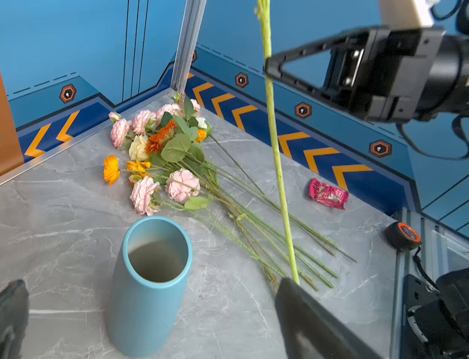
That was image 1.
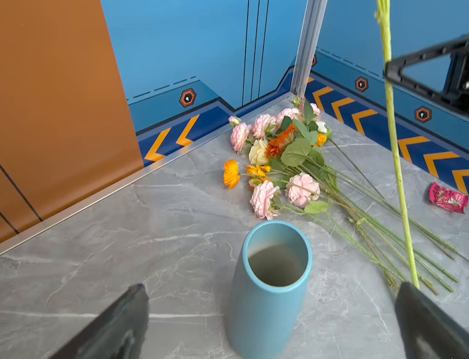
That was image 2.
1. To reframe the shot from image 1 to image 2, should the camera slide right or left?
left
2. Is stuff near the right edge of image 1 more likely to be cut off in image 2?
yes
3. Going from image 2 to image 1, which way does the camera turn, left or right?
right
